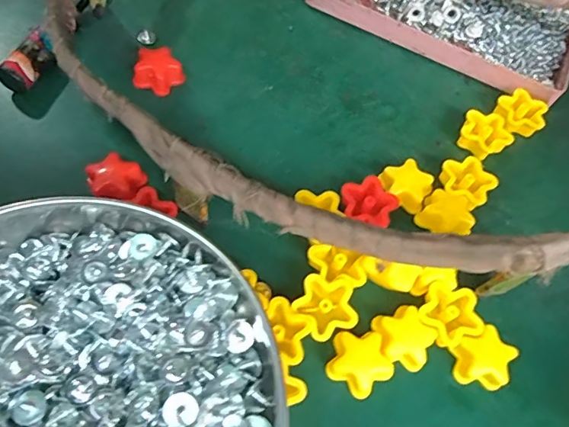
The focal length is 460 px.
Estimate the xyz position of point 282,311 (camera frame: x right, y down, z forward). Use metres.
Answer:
(-0.001, 0.040, 0.190)

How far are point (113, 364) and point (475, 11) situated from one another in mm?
282

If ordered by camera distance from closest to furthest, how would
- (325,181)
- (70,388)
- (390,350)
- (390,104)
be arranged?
(70,388), (390,350), (325,181), (390,104)

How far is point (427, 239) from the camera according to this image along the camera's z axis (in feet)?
0.52

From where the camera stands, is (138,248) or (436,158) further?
(436,158)

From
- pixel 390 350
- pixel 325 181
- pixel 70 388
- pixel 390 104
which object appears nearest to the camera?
pixel 70 388

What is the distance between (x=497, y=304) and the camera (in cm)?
21.2

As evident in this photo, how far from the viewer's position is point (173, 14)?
0.28 metres

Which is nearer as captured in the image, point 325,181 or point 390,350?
point 390,350

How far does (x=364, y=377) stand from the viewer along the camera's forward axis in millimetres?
180

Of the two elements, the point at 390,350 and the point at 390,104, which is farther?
the point at 390,104

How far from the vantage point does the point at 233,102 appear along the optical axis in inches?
9.83

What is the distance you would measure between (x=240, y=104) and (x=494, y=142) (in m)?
0.14

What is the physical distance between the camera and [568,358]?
0.20 meters

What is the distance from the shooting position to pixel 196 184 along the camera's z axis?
0.17 meters

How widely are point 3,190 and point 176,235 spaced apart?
10.9cm

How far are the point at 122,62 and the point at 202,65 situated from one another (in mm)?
43

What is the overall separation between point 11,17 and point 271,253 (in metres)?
0.20

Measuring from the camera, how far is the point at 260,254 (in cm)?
21.3

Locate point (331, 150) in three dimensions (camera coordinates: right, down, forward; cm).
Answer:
(2.5, -3.3, 24.4)

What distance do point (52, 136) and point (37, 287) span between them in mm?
104

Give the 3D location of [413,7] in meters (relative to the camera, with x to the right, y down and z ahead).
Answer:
(0.081, -0.130, 0.290)

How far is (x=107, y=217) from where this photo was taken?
0.17 meters
